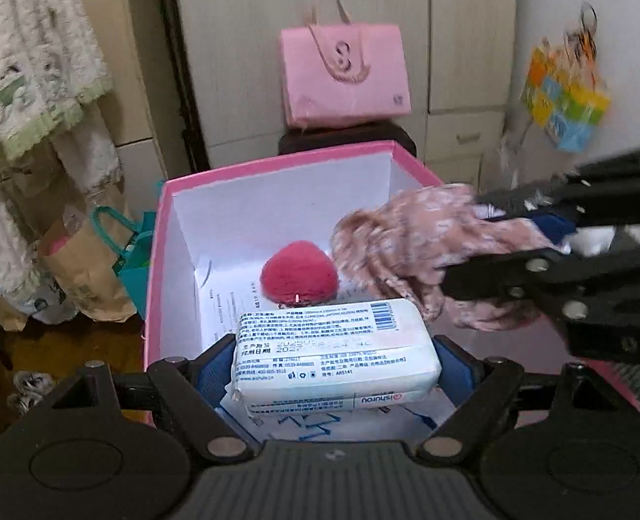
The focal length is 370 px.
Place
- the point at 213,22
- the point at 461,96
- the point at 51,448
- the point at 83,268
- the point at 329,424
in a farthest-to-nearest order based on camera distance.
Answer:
the point at 461,96 → the point at 83,268 → the point at 213,22 → the point at 329,424 → the point at 51,448

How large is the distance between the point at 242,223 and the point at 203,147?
0.79m

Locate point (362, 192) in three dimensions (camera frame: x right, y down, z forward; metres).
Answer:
(0.039, -0.062, 0.334)

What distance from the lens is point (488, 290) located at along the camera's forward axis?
12.8 cm

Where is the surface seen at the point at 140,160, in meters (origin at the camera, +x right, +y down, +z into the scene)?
(-0.580, -0.319, 1.058)

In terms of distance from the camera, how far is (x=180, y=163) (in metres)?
1.19

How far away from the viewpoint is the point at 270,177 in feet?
0.99

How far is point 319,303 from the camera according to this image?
30.8 cm

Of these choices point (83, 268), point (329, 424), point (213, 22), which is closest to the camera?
point (329, 424)

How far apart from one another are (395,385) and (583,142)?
1.01m

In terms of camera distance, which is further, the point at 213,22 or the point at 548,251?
the point at 213,22

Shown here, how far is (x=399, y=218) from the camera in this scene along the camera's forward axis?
0.15m

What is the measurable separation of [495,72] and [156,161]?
116.6cm

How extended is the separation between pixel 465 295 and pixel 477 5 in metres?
1.17

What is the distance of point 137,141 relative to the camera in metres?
1.02

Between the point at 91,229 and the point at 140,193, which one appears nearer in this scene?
the point at 91,229

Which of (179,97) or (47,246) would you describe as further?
(179,97)

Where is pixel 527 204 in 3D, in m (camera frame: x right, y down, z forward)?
(0.101, -0.027, 0.158)

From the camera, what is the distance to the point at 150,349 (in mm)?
158

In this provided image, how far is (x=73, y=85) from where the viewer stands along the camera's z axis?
70.2cm

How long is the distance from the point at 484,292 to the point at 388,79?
2.856 ft

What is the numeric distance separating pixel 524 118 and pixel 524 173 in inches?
7.79

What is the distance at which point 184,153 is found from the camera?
120.2cm
